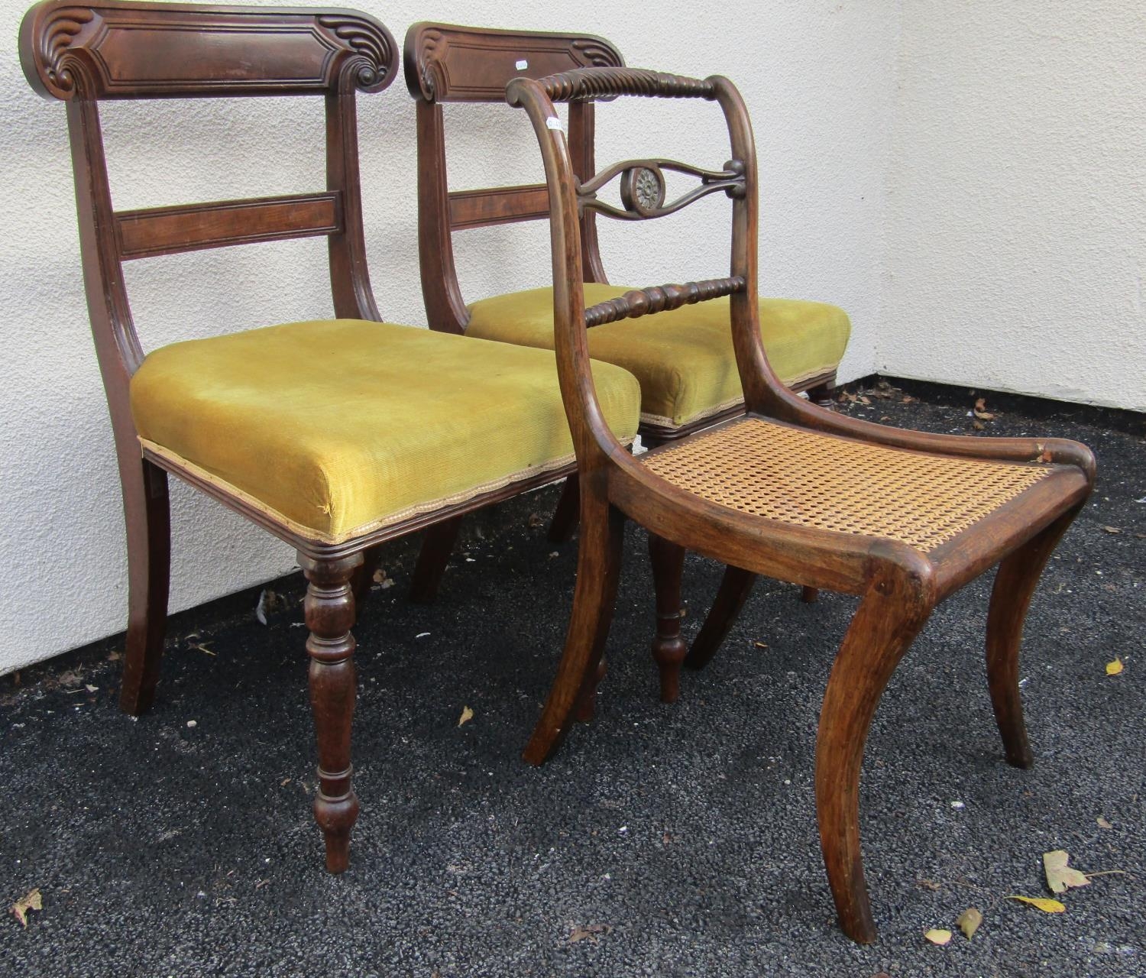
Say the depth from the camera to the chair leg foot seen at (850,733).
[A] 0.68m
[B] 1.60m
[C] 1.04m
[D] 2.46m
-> [B] 1.60m
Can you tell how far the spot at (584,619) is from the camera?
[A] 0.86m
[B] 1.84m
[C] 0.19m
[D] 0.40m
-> [B] 1.84m
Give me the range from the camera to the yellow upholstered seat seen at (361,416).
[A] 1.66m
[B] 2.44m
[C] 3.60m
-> [A] 1.66m
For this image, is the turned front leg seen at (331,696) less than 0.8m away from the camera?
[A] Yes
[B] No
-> [B] No
